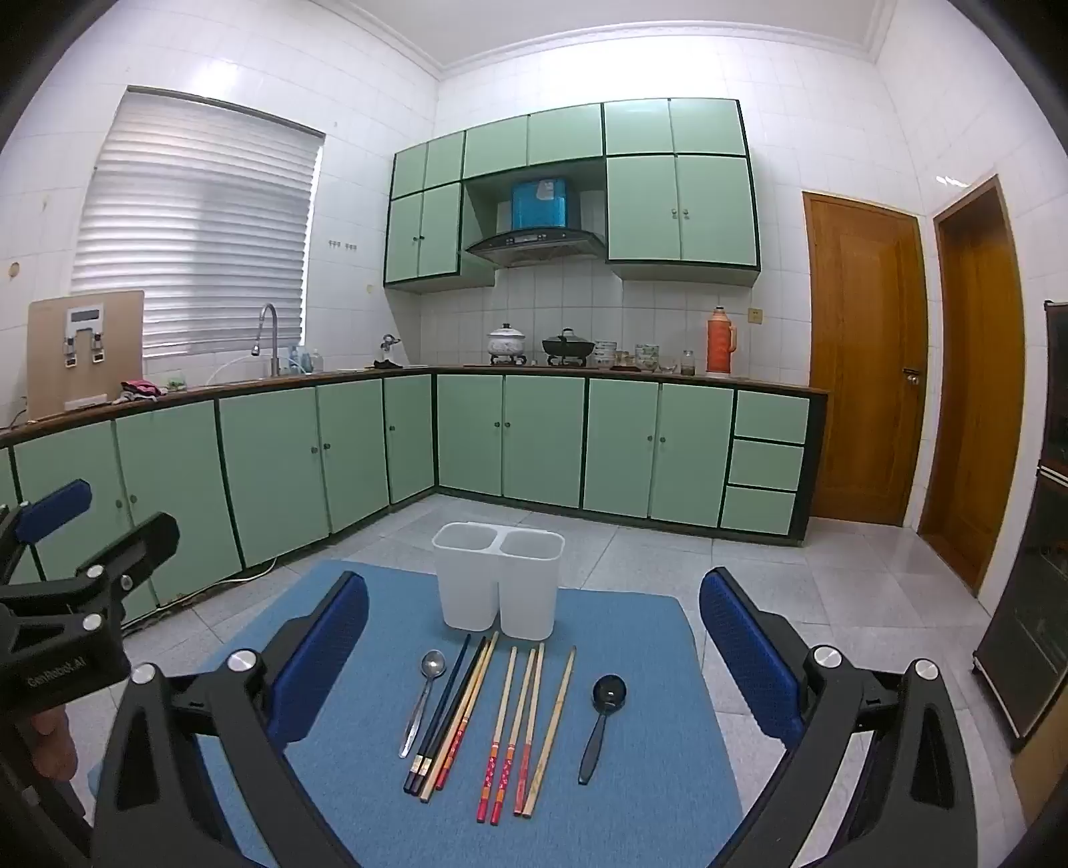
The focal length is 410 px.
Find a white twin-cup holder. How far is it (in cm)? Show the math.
Position in the image: (491, 567)
Endpoints: (437, 572), (557, 588)
Size in the image = √((557 - 437)² + (588 - 572)²) = 121 px
Real size ≈ 14.1 cm
Depth = focal length · real size / size in the image = 410 · 14.1 / 121 = 47.8 cm
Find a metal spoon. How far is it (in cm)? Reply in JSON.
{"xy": [432, 667], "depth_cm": 40.4}
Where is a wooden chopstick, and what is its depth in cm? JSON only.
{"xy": [502, 788], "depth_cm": 25.5}
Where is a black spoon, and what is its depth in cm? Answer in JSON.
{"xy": [609, 691], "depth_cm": 36.5}
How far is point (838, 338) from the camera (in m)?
1.861
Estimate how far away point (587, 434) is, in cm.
206.9
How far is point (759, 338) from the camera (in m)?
2.078
